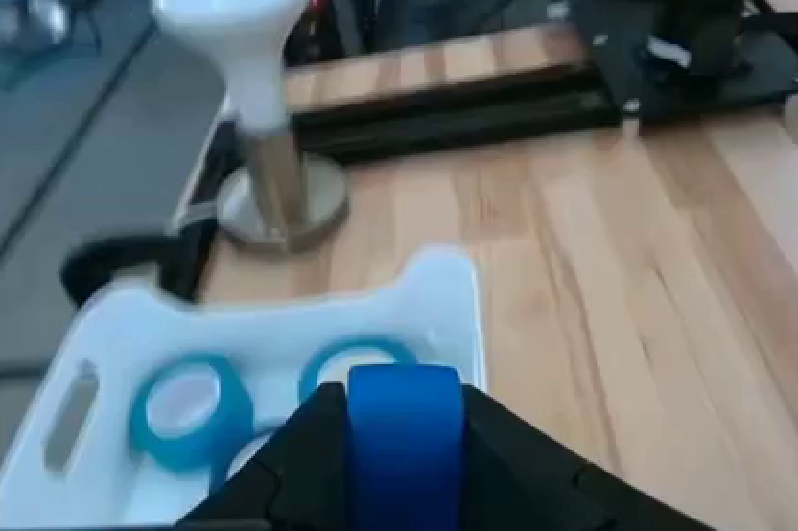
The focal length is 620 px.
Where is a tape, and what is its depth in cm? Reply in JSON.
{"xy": [190, 411], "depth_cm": 32.1}
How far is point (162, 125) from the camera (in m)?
2.46
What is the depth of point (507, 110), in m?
0.47
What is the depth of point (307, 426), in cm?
8.6
